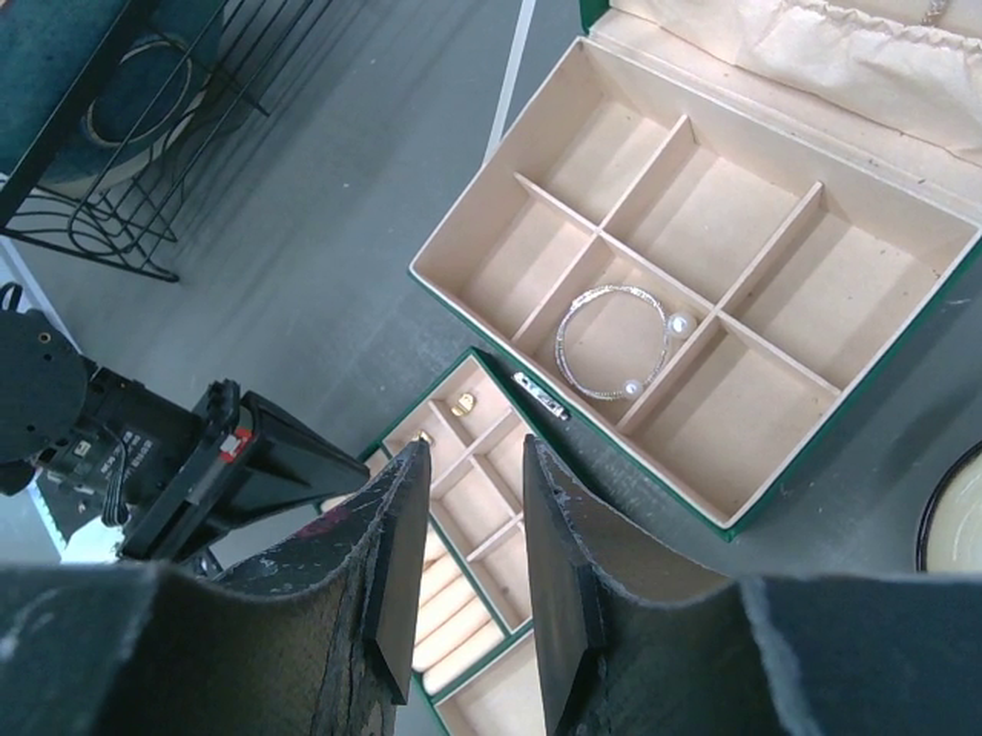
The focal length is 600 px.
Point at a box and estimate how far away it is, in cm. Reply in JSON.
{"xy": [672, 175], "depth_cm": 35.4}
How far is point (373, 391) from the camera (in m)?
0.427
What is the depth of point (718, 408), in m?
0.324
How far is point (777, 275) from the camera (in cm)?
32.2
